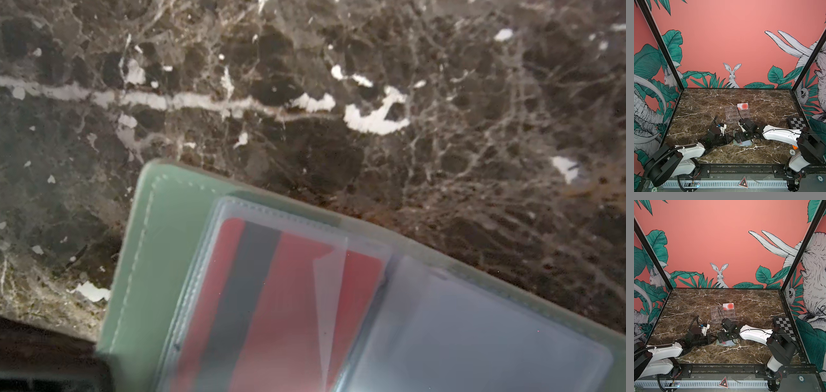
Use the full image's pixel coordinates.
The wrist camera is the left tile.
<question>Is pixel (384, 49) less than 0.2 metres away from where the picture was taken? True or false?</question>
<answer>True.</answer>
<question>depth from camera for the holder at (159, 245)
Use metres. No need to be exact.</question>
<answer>0.08 metres.</answer>
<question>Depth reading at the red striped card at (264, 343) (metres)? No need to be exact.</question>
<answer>0.10 metres.</answer>
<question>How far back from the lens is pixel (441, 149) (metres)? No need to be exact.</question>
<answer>0.12 metres.</answer>
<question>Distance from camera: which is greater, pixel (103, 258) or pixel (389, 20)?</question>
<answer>Pixel (103, 258).</answer>
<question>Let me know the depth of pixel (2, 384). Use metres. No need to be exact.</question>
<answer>0.07 metres.</answer>
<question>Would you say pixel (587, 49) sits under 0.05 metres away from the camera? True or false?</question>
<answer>False.</answer>
